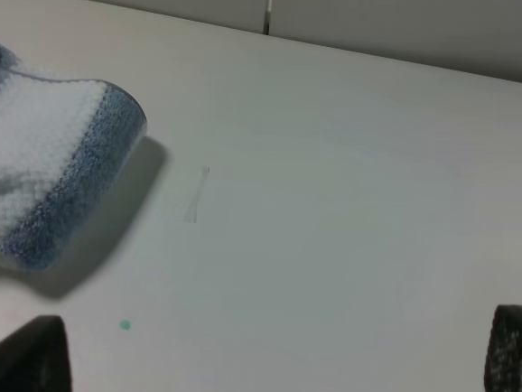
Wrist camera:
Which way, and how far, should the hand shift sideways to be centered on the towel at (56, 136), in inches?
left: 6.3 in
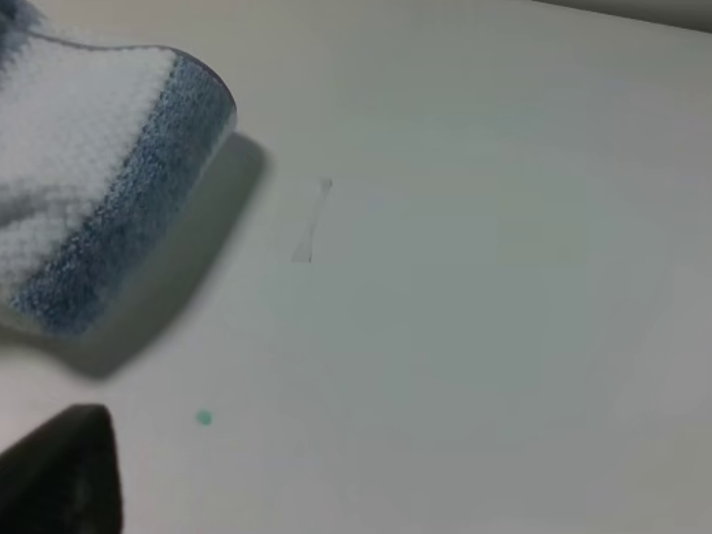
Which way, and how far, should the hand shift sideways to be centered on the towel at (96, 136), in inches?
left: 6.3 in
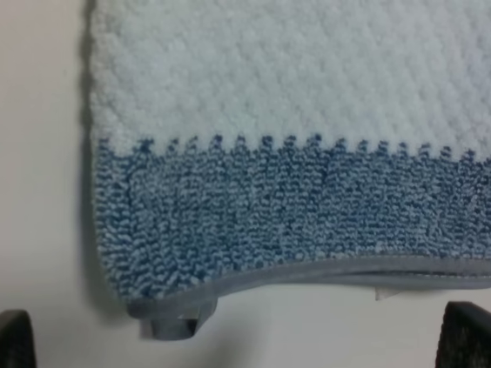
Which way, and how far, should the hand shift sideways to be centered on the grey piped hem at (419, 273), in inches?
right: 2.8 in
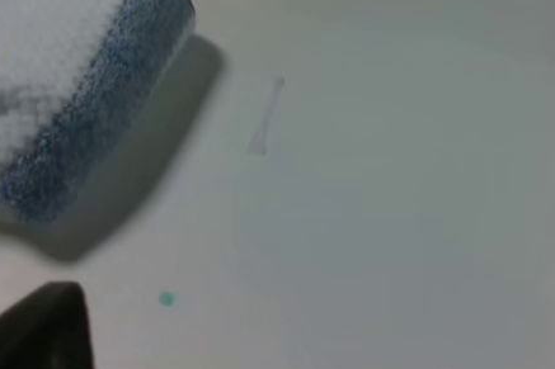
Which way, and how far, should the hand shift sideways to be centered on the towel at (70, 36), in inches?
left: 6.3 in
